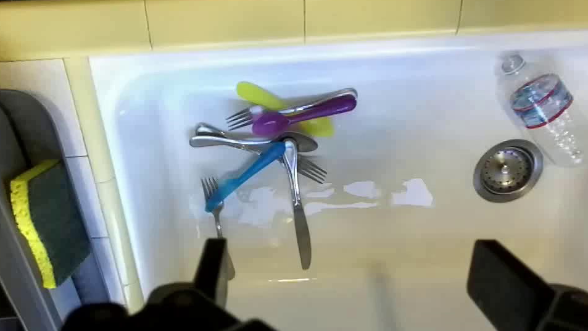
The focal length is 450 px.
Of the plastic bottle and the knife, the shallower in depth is the plastic bottle.
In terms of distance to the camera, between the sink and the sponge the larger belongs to the sink.
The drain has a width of 11 cm.
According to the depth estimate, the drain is 72 cm from the camera.
